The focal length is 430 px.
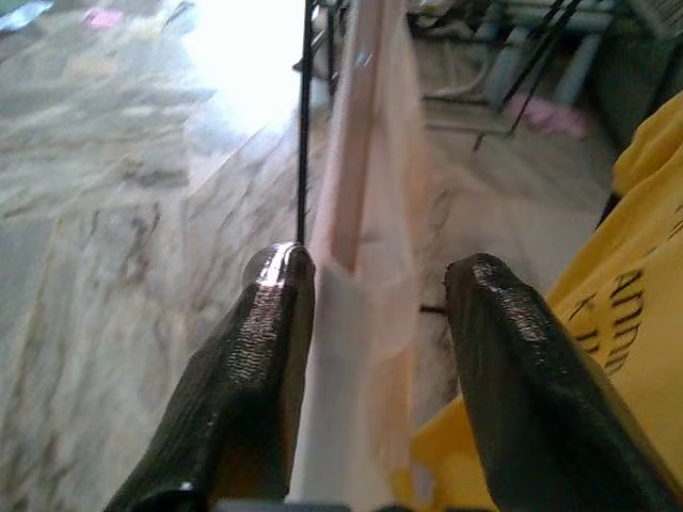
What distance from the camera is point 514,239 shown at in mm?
1061

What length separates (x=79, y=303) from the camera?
2.934 ft

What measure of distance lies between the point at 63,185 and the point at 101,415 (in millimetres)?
620

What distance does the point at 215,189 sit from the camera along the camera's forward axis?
110.8 centimetres

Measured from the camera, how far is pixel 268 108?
4.342 feet

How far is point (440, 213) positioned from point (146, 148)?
81.2 cm

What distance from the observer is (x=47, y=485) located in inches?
27.55

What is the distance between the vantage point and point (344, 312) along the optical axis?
109mm

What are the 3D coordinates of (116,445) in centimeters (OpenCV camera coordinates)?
(-39.1, 33.5, 74.3)

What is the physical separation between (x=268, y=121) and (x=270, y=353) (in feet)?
4.284

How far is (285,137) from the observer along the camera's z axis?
1.249m

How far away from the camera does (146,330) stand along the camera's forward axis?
870 mm

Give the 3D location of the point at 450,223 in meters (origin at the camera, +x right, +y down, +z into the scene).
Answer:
(0.270, -0.070, 1.079)

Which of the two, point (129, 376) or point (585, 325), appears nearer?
point (585, 325)

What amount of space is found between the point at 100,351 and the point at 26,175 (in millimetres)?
572

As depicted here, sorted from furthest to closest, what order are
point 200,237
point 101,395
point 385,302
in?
point 200,237, point 101,395, point 385,302

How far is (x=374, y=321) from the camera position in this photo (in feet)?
0.377

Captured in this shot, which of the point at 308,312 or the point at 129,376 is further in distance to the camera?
the point at 129,376

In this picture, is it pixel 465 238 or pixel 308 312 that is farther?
pixel 465 238

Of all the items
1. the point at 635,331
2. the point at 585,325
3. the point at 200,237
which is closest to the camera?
the point at 635,331

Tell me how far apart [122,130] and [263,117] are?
39.8 cm

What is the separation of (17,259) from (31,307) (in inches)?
5.50

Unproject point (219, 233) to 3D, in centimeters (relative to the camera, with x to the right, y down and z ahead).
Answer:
(-29.4, -4.4, 102.7)
